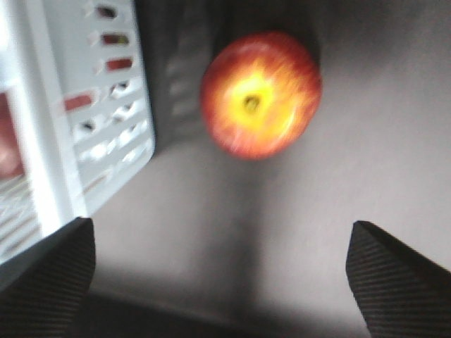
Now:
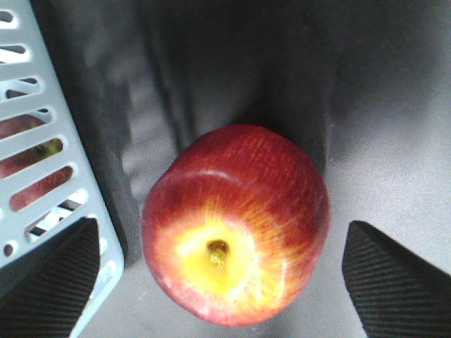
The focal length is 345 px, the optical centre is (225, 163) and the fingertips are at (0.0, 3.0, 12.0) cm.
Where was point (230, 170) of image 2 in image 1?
[271, 43]
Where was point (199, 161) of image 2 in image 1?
[249, 40]
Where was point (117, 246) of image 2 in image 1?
[152, 132]
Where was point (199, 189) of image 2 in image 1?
[251, 54]
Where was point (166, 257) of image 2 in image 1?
[221, 98]
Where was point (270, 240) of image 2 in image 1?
[291, 85]
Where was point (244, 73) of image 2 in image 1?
[273, 0]
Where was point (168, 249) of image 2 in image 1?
[223, 92]
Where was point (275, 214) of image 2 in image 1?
[296, 70]
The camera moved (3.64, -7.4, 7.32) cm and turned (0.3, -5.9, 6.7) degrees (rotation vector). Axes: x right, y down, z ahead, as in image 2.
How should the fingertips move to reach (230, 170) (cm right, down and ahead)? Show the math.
Match in image 1: (271, 43)
Lens distortion: small
With the camera's turn undone = (271, 43) rotated by (-0.3, 5.9, -6.7) degrees = (293, 36)
Shift in y = 36 − 170 = -134 px
Pixels from centre = 36 − 163 = -127 px
Depth = (focal length × move down − pixels from centre × move ahead) / shift = (345 × (-7.4) − (-127) × 7.32) / (-134) = (-2553 − (-929.64)) / (-134) = -1623.36 / (-134) = 12.1 cm
Right of the camera = (x − centre x) × depth / focal length = (230 − 225) × 12.1 / 345 = 0.2 cm
Down from the camera = (y − centre y) × depth / focal length = (170 − 163) × 12.1 / 345 = 0.2 cm
From the fingertips = (right, down, depth) − fingertips = (0.2, 0.2, 12.1) − (0.0, 3.0, 12.0) = (0.2, -2.8, 0.1) cm
Is that point where the fingertips would close? no
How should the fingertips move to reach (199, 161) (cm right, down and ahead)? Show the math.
Match in image 1: (249, 40)
Lens distortion: small
With the camera's turn undone = (249, 40) rotated by (-0.3, 5.9, -6.7) degrees = (270, 37)
Shift in y = 37 − 161 = -124 px
Pixels from centre = 37 − 163 = -126 px
Depth = (focal length × move down − pixels from centre × move ahead) / shift = (345 × (-7.4) − (-126) × 7.32) / (-124) = (-2553 − (-922.32)) / (-124) = -1630.68 / (-124) = 13.2 cm
Right of the camera = (x − centre x) × depth / focal length = (199 − 225) × 13.2 / 345 = -1.0 cm
Down from the camera = (y − centre y) × depth / focal length = (161 − 163) × 13.2 / 345 = -0.1 cm
From the fingertips = (right, down, depth) − fingertips = (-1.0, -0.1, 13.2) − (0.0, 3.0, 12.0) = (-1.0, -3.1, 1.2) cm
Is that point where the fingertips would close? no
